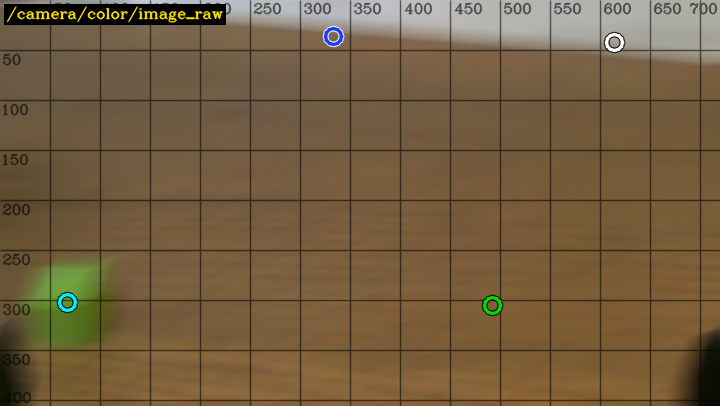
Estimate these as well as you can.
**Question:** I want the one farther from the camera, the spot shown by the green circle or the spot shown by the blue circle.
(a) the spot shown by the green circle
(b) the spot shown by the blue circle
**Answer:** b

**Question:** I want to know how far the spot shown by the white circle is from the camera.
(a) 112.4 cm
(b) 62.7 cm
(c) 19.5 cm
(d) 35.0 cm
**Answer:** b

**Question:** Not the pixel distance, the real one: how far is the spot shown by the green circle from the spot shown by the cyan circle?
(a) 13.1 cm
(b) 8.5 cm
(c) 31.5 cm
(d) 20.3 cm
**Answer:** d

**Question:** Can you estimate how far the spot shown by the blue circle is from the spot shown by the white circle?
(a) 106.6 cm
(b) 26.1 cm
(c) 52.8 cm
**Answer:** b

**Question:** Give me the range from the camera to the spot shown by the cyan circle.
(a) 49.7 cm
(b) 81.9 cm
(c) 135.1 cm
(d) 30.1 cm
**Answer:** d

